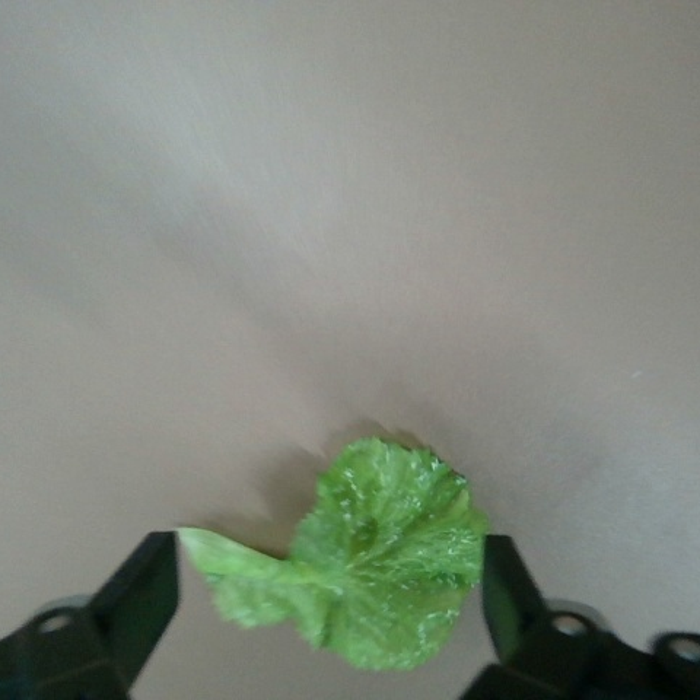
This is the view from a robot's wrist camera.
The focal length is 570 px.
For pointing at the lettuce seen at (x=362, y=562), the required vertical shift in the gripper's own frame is down.
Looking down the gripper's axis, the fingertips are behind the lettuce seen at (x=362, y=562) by 133 millimetres.
